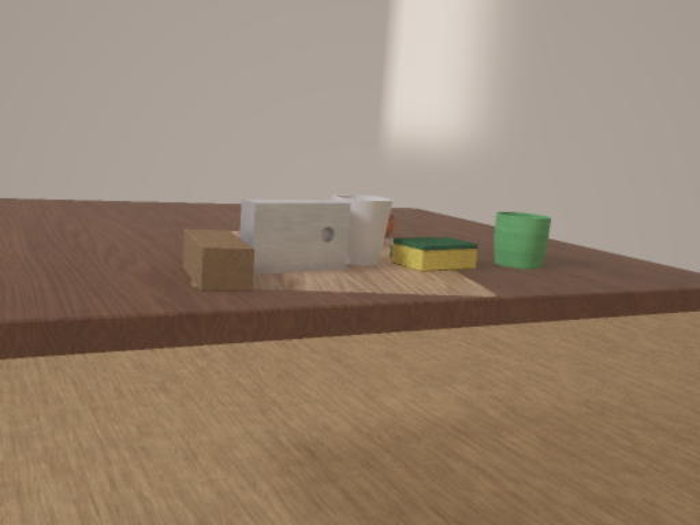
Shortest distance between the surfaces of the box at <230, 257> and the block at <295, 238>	0.9 centimeters
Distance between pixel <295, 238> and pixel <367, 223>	10.3 centimeters
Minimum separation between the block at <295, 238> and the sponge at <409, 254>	8.2 centimeters
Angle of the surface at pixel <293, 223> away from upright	0°
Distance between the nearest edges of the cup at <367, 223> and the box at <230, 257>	14.3 centimeters
